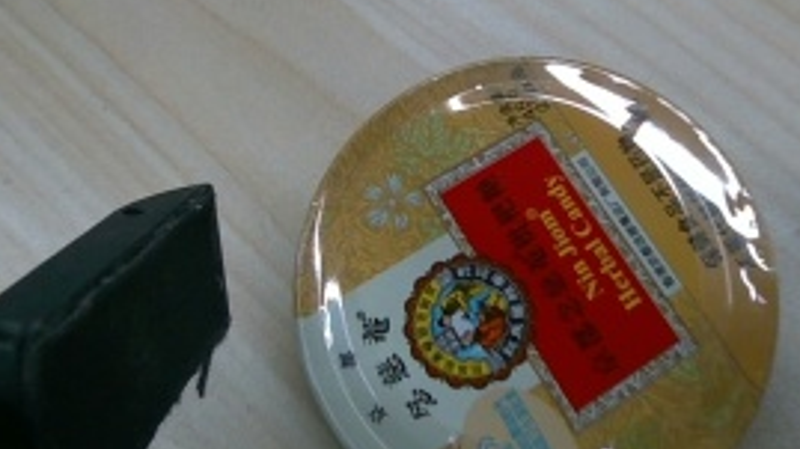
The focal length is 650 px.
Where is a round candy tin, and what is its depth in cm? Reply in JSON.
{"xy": [536, 286], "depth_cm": 9.7}
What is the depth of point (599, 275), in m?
0.098
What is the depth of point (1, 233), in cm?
11.7
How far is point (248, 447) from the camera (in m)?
0.108
